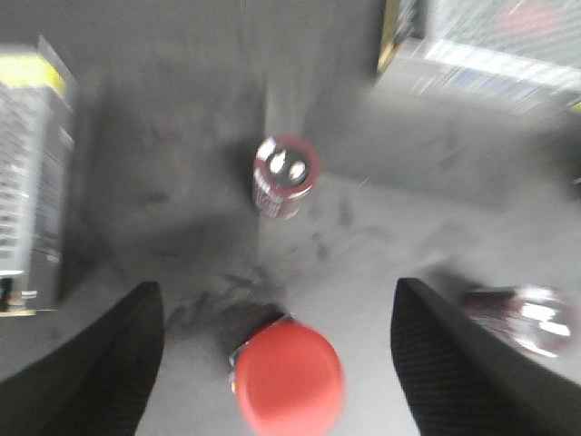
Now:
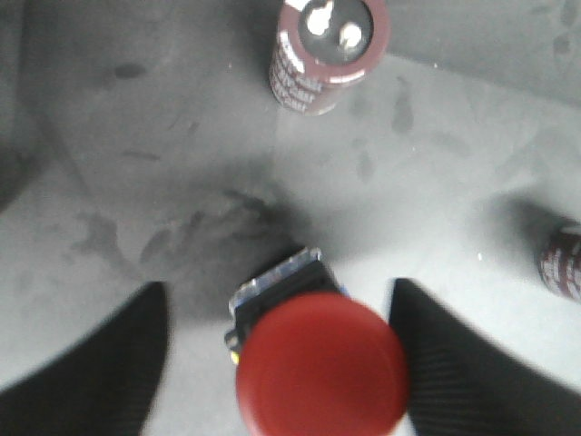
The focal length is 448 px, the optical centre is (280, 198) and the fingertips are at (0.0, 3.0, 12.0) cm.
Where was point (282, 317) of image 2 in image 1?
[261, 342]
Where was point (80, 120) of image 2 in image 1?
[122, 231]
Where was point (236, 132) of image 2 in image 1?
[230, 233]
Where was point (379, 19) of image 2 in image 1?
[312, 160]
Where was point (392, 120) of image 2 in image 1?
[338, 220]
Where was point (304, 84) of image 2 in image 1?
[272, 200]
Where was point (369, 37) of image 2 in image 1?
[308, 170]
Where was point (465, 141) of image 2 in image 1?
[390, 231]
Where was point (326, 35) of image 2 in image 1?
[281, 171]
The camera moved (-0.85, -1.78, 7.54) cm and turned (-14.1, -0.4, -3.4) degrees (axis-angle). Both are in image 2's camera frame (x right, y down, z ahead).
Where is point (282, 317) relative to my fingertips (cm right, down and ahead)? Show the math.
Match in image 1: (261, 342)
Lens distortion: small
Corrected for the turn = (261, 342) rotated by (14.1, 0.4, 3.4) degrees = (260, 226)
Parallax in y = 226 − 317 = -91 px
Pixels from centre = 226 − 198 = 28 px
Depth = (focal length × move down − pixels from centre × move ahead) / parallax = (448 × (-1.78) − 28 × 7.54) / (-91) = (-797.44 − 211.12) / (-91) = -1008.56 / (-91) = 11.1 cm
Right of the camera = (x − centre x) × depth / focal length = (282 − 280) × 11.1 / 448 = 0.0 cm
Down from the camera = (y − centre y) × depth / focal length = (317 − 198) × 11.1 / 448 = 2.9 cm
From the fingertips = (right, down, depth) − fingertips = (0.0, 2.9, 11.1) − (0.0, 3.0, 12.0) = (0.0, -0.1, -0.9) cm
Would closing now pinch that exact spot? yes
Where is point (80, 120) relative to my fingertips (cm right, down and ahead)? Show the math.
Match in image 1: (122, 231)
Lens distortion: small
Corrected for the turn = (122, 231) rotated by (14.1, 0.4, 3.4) degrees = (125, 110)
Parallax in x = 125 − 80 = 45 px
Pixels from centre = 125 − 280 = -155 px
Depth = (focal length × move right − pixels from centre × move ahead) / parallax = (448 × (-0.85) − (-155) × 7.54) / 45 = (-380.8 − (-1168.7)) / 45 = 787.9 / 45 = 17.5 cm
Right of the camera = (x − centre x) × depth / focal length = (80 − 280) × 17.5 / 448 = -7.8 cm
Down from the camera = (y − centre y) × depth / focal length = (120 − 198) × 17.5 / 448 = -3.0 cm
From the fingertips = (right, down, depth) − fingertips = (-7.8, -3.0, 17.5) − (0.0, 3.0, 12.0) = (-7.8, -6.0, 5.5) cm
Would closing now pinch that exact spot? no
